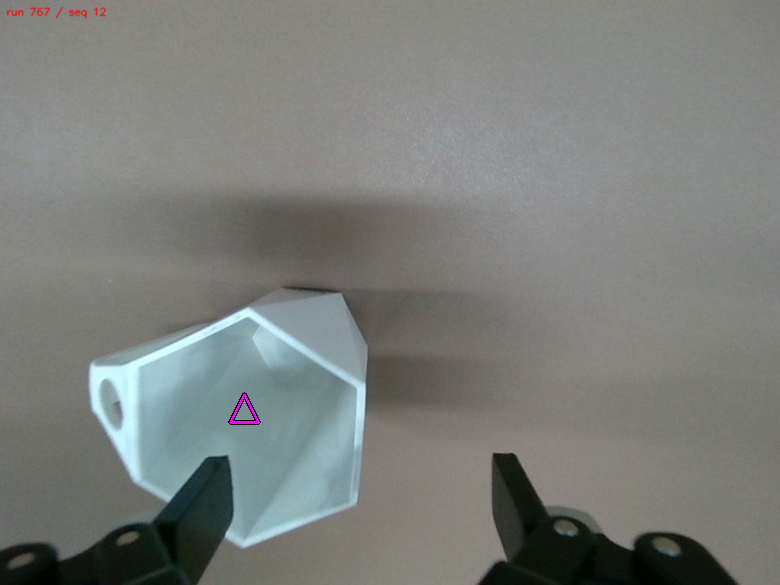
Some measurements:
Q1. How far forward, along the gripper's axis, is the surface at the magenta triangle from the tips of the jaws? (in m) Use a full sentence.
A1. The fingertips would draw even with the surface at the magenta triangle after a forward move of 0.059 m.

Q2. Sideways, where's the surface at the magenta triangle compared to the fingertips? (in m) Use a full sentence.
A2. The side-to-side move that centers the gripper on the surface at the magenta triangle is 0.059 m left.

